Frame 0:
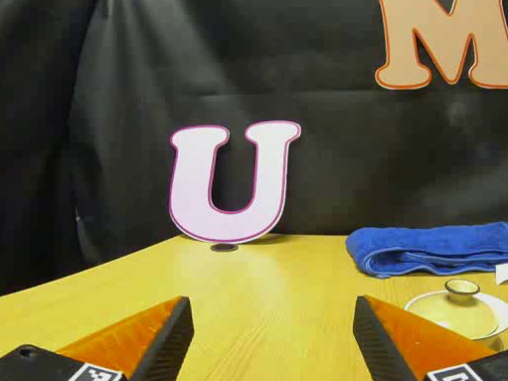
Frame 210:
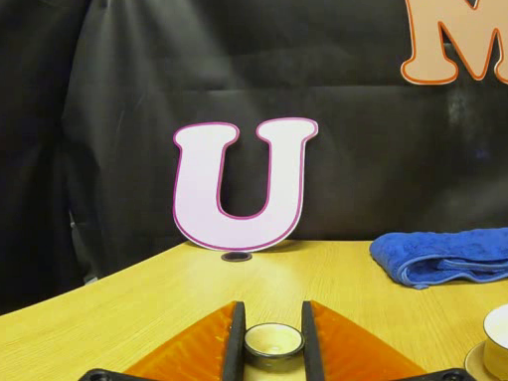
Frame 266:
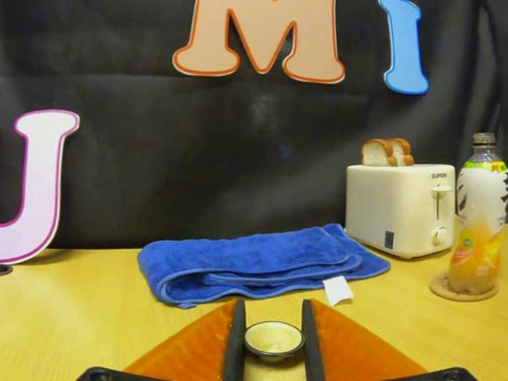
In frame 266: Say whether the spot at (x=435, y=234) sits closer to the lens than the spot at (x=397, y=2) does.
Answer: yes
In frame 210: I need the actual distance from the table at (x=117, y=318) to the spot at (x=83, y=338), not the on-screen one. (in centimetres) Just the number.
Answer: 6.0
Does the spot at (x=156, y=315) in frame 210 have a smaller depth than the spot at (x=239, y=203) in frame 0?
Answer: yes
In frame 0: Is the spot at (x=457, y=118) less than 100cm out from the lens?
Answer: yes
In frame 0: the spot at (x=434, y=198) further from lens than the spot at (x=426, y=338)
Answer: yes
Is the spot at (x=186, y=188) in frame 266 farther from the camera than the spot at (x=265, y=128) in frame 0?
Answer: no
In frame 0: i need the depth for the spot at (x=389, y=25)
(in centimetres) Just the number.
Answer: 54.3
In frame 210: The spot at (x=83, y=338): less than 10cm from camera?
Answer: no
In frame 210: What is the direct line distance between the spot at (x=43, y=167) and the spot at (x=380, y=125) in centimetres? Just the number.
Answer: 71.6
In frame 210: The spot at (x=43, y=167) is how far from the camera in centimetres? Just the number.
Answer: 58.9
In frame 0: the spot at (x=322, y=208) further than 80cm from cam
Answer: no
